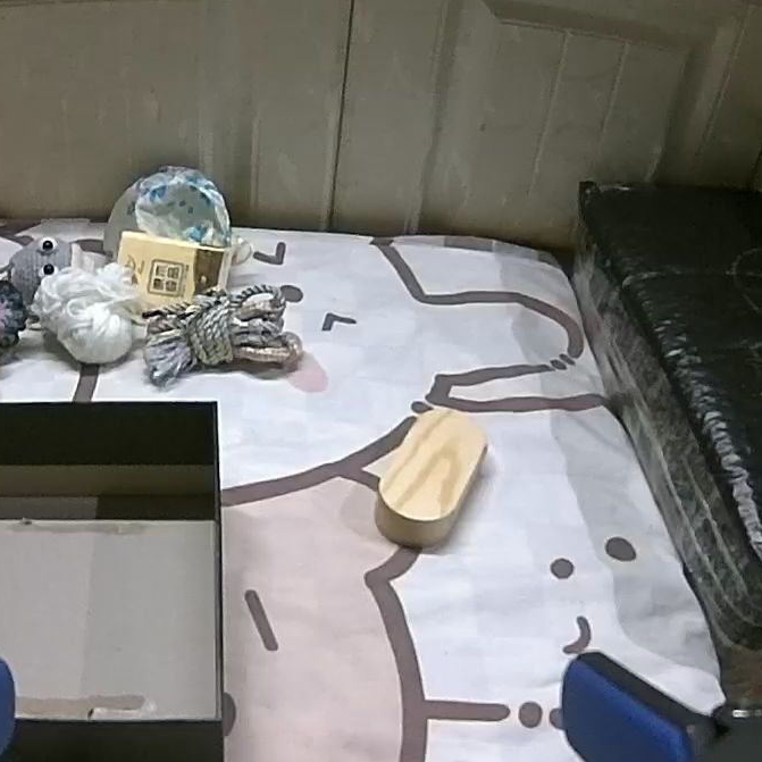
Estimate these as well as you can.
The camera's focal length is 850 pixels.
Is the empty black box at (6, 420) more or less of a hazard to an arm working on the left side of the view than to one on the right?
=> more
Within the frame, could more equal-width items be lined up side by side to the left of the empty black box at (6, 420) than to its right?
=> no
